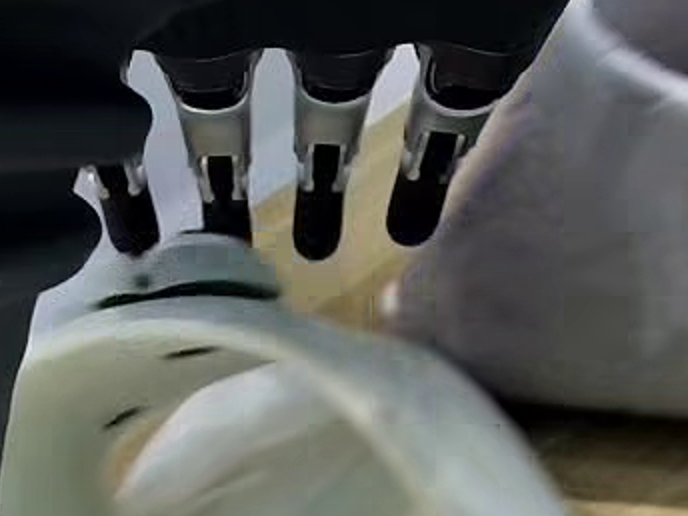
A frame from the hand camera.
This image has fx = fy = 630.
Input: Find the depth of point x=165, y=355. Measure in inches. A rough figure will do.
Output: 6 in
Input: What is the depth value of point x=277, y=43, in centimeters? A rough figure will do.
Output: 9 cm
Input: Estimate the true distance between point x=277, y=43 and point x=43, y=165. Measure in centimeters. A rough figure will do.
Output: 4 cm
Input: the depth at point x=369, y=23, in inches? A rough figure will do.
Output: 3 in
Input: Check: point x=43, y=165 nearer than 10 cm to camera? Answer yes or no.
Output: yes
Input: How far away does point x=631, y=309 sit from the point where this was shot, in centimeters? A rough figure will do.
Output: 19 cm
